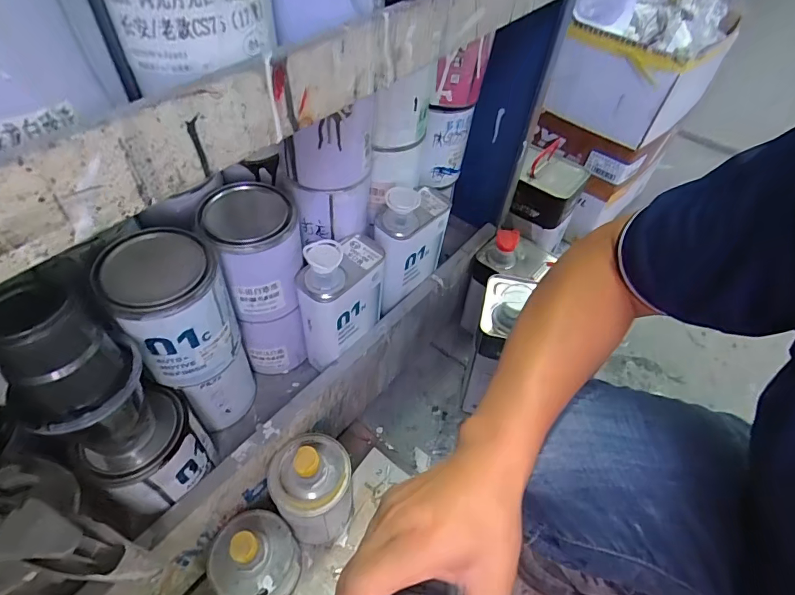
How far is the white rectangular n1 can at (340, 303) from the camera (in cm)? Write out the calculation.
Edges: (321, 240), (321, 371)
Actual span ≈ 16.7 cm
Span in pixels = 371 − 240 = 131 px
Focal length ≈ 450 px
Depth = focal length × actual span / span in pixels = 450 × 16.7 / 131 = 57.4 cm
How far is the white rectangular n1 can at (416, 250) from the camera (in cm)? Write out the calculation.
Edges: (413, 188), (383, 314)
Actual span ≈ 18.2 cm
Span in pixels = √((413 − 383)² + (314 − 188)²) = 130 px
Depth = focal length × actual span / span in pixels = 450 × 18.2 / 130 = 63.0 cm
